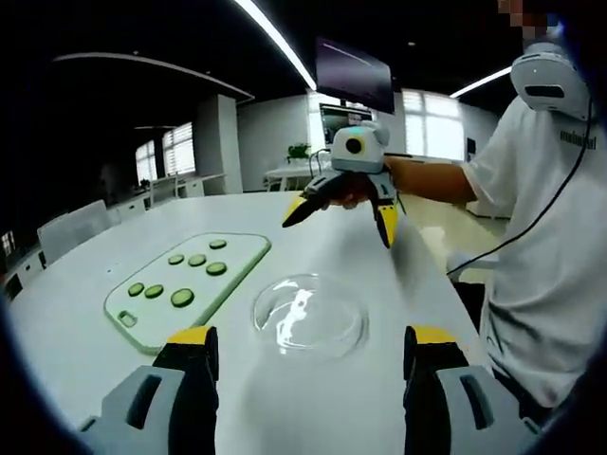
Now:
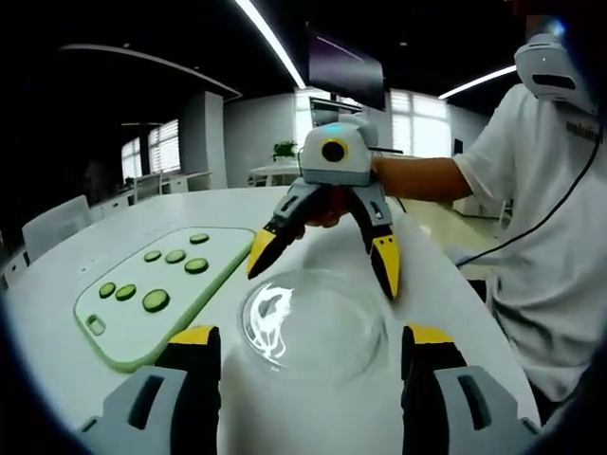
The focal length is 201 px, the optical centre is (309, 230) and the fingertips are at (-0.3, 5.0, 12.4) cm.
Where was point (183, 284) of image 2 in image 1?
[205, 284]
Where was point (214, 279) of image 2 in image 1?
[232, 279]
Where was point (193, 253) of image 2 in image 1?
[213, 257]
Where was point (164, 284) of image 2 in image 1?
[189, 284]
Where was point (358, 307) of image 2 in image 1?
[351, 309]
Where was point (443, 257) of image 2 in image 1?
[435, 262]
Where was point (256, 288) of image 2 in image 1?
[267, 288]
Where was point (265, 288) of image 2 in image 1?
[274, 288]
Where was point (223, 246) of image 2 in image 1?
[239, 251]
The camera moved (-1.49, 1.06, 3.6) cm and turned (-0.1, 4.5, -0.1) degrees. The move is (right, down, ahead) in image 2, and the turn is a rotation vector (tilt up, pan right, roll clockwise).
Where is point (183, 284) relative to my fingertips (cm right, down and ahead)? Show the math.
In image 1: (205, 284)
Lens distortion: too large to triangulate
Depth ≈ 17.8 cm
Right of the camera ≈ -13.4 cm
Down from the camera ≈ 5.7 cm
Offset = (right, down, depth) − fingertips = (-13.4, 5.7, 17.8) − (-0.3, 5.0, 12.4) = (-13.1, 0.7, 5.4) cm
Between the fingers? no
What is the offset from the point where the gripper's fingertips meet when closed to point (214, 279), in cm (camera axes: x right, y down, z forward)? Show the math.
In image 1: (232, 279)
Lens distortion: small
Corrected for the turn = (232, 279) rotated by (0.1, -4.5, 0.1) degrees = (213, 280)
Shift in x = 213 − 214 = -1 px, too small to triangulate
Depth ≈ 19.1 cm
Right of the camera ≈ -10.0 cm
Down from the camera ≈ 5.1 cm
Offset = (right, down, depth) − fingertips = (-10.0, 5.1, 19.1) − (-0.3, 5.0, 12.4) = (-9.7, 0.1, 6.7) cm
Between the fingers? no
